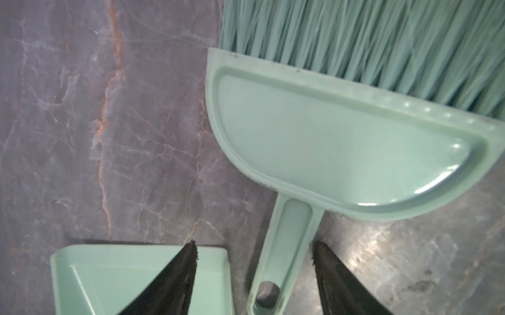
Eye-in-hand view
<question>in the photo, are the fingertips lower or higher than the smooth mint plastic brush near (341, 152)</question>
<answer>lower</answer>
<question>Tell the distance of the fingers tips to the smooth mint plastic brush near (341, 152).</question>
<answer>0.066 metres</answer>
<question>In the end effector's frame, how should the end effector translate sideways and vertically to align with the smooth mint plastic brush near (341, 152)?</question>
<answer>right 0.041 metres and up 0.050 metres</answer>
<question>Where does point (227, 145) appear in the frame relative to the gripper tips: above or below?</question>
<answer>above</answer>
